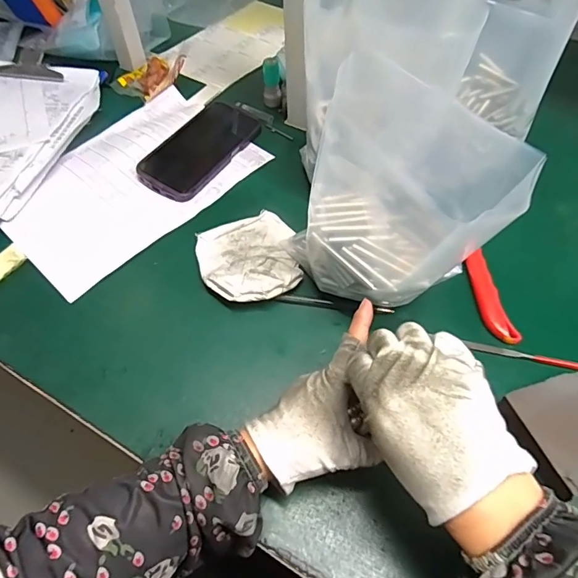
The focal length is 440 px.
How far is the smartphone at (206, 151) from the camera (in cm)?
54.8
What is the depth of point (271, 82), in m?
0.588
